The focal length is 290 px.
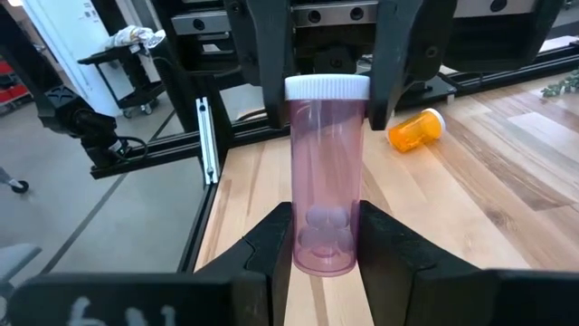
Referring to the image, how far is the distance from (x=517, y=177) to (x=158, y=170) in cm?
251.8

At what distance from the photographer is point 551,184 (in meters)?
0.316

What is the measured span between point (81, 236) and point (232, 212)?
6.574 ft

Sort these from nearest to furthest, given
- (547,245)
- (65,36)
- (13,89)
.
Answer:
1. (547,245)
2. (65,36)
3. (13,89)

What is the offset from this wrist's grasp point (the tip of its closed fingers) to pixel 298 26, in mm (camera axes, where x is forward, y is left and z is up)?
(38, 8, 88)

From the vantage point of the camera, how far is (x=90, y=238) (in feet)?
6.095

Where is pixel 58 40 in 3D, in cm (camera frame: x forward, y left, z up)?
(323.3, 261.6, 137.3)

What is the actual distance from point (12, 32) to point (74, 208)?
2239 millimetres

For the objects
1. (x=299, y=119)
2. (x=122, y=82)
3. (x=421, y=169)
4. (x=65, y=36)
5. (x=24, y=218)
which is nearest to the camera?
(x=299, y=119)

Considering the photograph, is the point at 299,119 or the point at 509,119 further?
the point at 509,119

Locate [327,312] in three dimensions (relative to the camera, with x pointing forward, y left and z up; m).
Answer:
(0.255, -0.029, -0.129)

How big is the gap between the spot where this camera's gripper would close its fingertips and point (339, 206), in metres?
0.018

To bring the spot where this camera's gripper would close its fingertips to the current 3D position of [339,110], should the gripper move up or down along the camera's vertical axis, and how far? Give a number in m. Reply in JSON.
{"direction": "up", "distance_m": 0.034}

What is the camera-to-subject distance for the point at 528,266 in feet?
0.815

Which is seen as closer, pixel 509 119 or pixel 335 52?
pixel 335 52

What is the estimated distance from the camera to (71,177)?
268.8 centimetres

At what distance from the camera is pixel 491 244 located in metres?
0.274

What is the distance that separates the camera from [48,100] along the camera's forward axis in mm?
486

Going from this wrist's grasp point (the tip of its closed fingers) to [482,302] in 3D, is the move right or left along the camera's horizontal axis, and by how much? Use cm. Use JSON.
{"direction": "right", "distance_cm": 1.7}

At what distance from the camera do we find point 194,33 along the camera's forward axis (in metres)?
0.166

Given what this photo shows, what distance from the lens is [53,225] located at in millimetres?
2079

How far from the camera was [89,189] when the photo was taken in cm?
242.0

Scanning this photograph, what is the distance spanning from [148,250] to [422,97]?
5.417 ft

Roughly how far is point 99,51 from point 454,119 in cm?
415.8

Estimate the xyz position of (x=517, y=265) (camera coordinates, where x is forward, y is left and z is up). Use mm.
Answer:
(251, -192, -87)

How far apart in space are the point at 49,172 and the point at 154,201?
5.537 feet

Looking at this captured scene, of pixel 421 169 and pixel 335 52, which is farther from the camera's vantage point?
pixel 421 169
